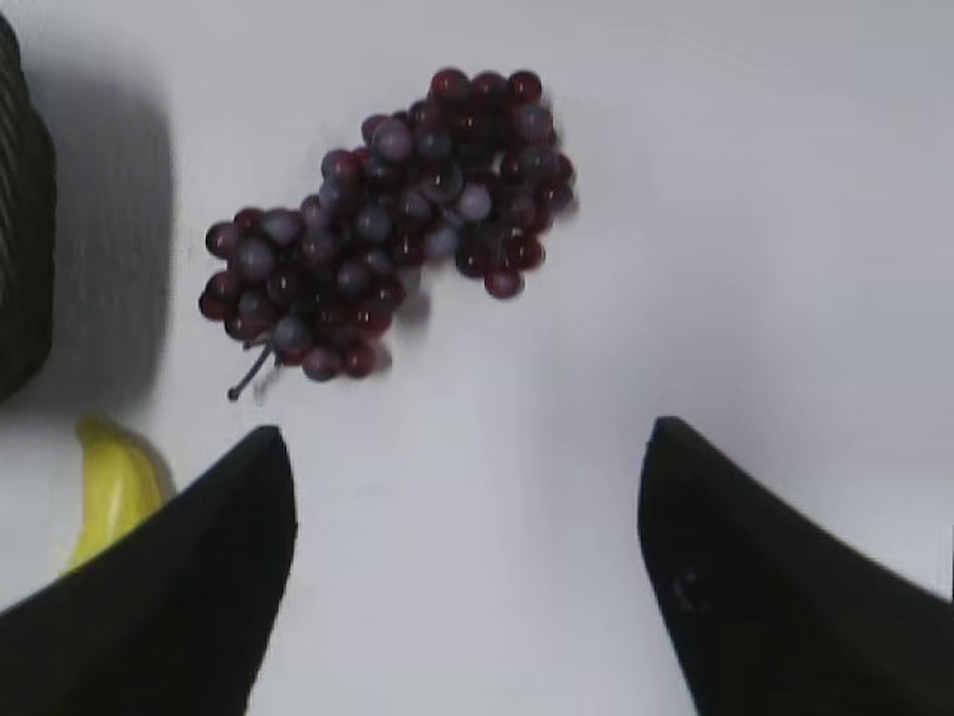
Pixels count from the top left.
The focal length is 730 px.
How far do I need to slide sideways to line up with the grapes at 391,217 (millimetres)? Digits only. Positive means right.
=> -30
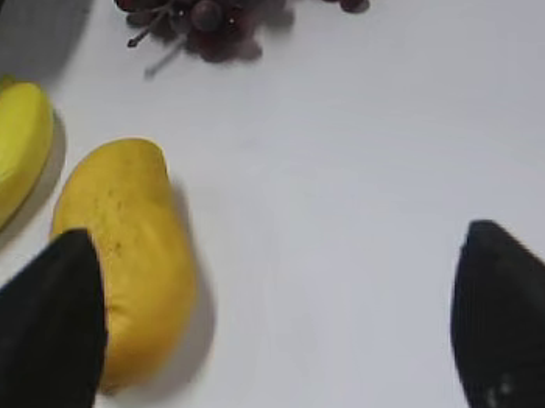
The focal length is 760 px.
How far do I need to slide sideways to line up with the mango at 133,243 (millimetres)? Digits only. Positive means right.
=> -57
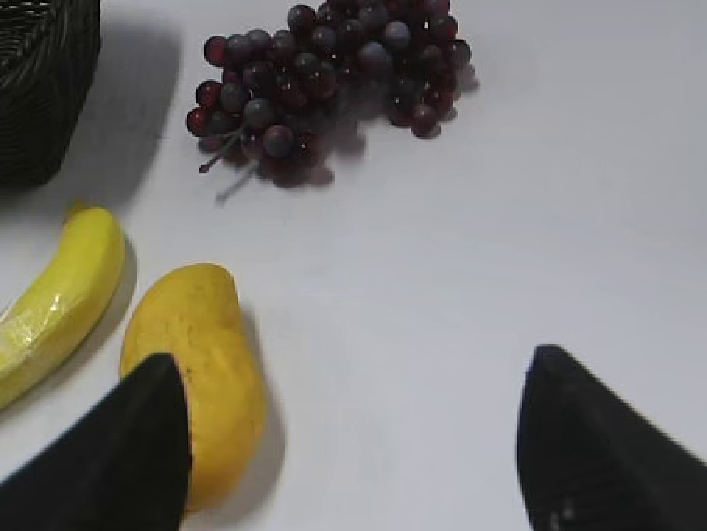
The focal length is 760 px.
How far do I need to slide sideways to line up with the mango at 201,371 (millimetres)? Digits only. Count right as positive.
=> -60
